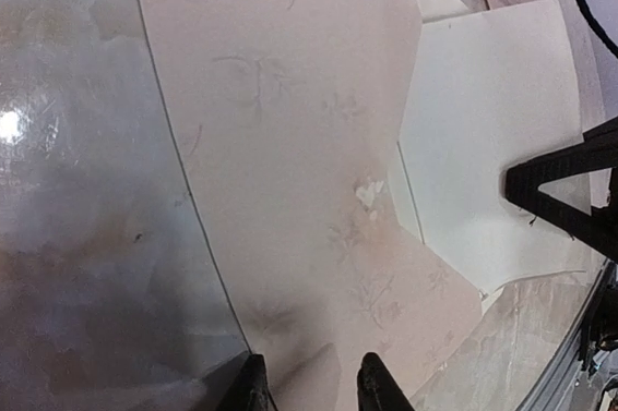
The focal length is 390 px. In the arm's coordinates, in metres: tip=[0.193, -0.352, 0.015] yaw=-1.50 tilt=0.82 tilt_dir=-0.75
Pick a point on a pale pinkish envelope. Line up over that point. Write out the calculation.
Pale pinkish envelope: at (283, 68)
Spot straight below the gripper: (290, 358)
Gap right in the picture ≈ -0.001 m
Gap up in the picture ≈ 0.082 m
Picture right, in the arm's axes = (cos(yaw), sin(yaw)) = (cos(-1.50), sin(-1.50)) = (0.071, -0.997)
Picture up, in the arm's axes = (-sin(yaw), cos(yaw)) = (0.997, 0.071)
Move = gap right × picture right + gap up × picture up = -0.001 × (0.071, -0.997) + 0.082 × (0.997, 0.071) = (0.082, 0.007) m
Target = tip + move = (0.193, -0.352) + (0.082, 0.007) = (0.275, -0.345) m
Length of the move = √(0.082² + 0.007²) = 0.082 m
Lined up before the move (within 0.02 m)? 0.082 ≥ 0.02, so no
